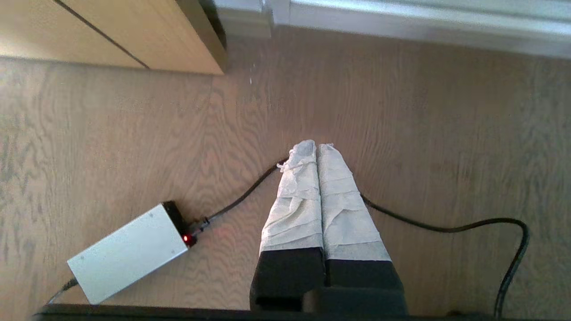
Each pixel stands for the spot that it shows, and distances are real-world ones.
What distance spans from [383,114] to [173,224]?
1.513 feet

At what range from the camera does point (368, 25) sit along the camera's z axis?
1.869 ft

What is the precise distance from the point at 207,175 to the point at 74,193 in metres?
0.275

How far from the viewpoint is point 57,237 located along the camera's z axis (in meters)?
0.581

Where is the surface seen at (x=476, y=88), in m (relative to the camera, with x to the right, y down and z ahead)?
(0.388, -0.155, 0.591)

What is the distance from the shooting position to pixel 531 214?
584mm

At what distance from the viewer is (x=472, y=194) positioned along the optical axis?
0.585 meters

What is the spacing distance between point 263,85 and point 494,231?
55.5cm

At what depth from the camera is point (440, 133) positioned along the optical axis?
58.9 cm

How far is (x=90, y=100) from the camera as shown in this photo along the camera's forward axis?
584 millimetres

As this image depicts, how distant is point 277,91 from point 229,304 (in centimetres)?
44.0

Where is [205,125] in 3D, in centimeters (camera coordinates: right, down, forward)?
(-16.6, -7.7, 58.5)

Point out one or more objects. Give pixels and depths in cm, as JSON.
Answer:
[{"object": "beige wooden panel", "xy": [112, 31], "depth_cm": 40.9}, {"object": "silver power box", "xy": [127, 252], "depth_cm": 52.7}]

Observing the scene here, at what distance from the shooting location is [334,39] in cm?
59.4

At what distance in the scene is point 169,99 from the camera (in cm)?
58.6
